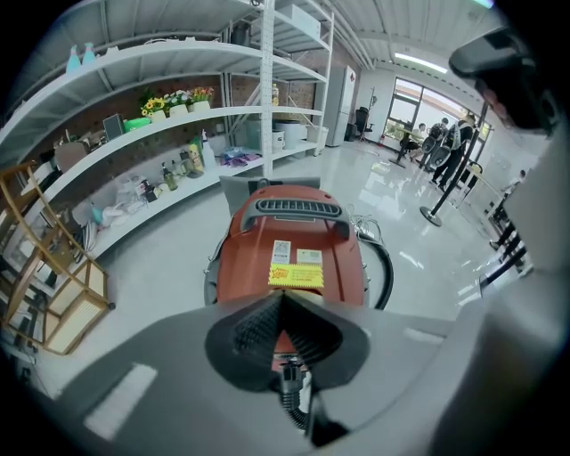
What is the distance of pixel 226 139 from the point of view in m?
1.227

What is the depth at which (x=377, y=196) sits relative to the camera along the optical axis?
110.4cm

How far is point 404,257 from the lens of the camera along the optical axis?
2.127 feet

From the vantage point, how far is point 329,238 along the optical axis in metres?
0.172

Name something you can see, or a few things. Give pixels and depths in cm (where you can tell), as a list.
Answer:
- black cable fitting (291, 380)
- grey carry handle (291, 207): 15.6 cm
- yellow label (295, 276): 14.5 cm

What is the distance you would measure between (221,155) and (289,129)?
2.180 feet

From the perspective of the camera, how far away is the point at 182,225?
0.741 meters

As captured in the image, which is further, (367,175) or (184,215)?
(367,175)

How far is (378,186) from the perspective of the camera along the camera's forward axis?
1.256 metres

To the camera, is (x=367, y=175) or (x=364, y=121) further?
(x=364, y=121)

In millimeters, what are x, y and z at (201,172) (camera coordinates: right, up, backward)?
(-587, 415, -833)

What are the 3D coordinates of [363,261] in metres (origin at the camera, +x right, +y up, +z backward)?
(0.414, -0.162, -0.631)

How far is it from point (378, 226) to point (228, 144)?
1623mm

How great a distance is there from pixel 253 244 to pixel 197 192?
111.9 centimetres

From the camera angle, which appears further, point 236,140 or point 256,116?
point 236,140

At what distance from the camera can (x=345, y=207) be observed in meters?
0.946

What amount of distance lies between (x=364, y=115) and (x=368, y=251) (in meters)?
4.977

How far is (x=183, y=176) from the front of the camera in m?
0.805
